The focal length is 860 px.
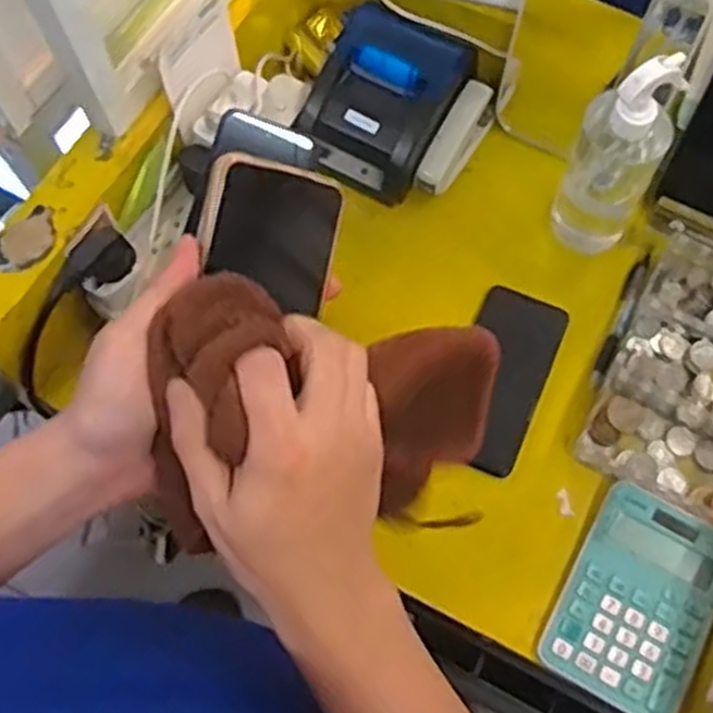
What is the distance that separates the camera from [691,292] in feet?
2.328

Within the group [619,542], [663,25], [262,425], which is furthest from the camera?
[663,25]

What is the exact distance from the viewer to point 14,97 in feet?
2.137

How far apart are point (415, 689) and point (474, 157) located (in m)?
0.513

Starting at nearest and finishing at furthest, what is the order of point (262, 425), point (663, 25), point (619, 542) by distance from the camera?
point (262, 425)
point (619, 542)
point (663, 25)

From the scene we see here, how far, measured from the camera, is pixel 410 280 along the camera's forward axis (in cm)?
73.6

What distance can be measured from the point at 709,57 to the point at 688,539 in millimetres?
374

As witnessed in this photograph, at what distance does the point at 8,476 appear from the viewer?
424 mm

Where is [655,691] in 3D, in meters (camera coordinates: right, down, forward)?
(0.211, 0.233, 0.602)

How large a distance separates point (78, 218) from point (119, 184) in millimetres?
40

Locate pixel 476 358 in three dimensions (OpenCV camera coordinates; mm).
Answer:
(72, 0, 505)

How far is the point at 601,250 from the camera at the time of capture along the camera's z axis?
73.8 cm

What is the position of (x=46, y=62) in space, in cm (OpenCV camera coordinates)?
(-22.5, -21.7, 64.0)

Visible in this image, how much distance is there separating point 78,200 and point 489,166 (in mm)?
361

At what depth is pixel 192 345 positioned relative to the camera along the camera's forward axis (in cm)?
40.7

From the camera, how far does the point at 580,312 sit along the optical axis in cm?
71.9

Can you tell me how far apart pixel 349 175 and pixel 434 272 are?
0.384 feet

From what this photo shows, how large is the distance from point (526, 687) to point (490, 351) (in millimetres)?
283

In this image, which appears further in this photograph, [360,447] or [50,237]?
[50,237]

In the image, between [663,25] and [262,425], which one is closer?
[262,425]

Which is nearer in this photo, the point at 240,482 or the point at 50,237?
the point at 240,482

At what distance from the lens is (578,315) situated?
2.357ft

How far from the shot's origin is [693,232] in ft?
2.369
